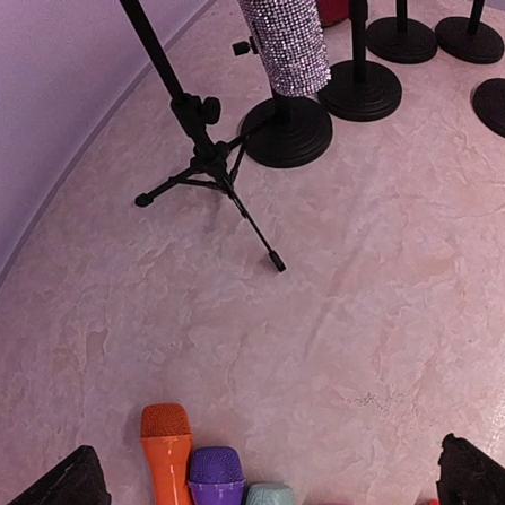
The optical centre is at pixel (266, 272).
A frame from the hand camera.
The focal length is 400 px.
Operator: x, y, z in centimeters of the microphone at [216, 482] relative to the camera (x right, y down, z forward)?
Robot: -4.1, 16.9, 29.0
